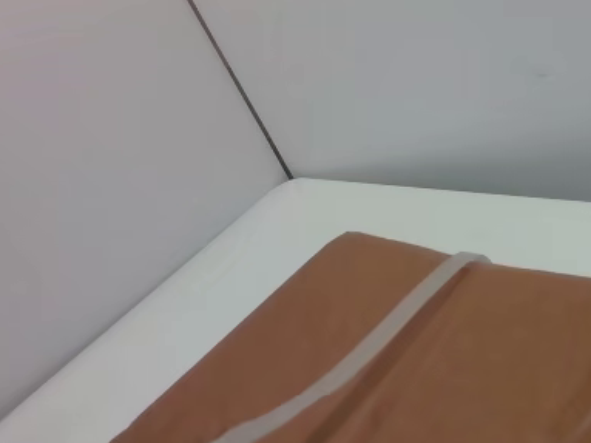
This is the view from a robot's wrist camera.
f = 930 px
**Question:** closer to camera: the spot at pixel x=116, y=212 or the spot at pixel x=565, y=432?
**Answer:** The spot at pixel x=565, y=432.

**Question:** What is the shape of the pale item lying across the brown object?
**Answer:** It is a long, narrow strip.

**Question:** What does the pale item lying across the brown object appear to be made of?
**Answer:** It appears to be made of a flexible material, such as fabric or plastic.

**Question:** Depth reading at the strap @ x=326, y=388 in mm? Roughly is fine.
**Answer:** Approximately 382 mm.

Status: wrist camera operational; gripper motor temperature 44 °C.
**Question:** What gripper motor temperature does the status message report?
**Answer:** The status message reports a gripper motor temperature of 44 °C.

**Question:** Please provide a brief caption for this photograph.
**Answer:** Brown item with pale strip on white surface

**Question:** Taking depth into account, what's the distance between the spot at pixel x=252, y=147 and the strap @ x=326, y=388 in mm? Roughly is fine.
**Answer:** Approximately 649 mm.

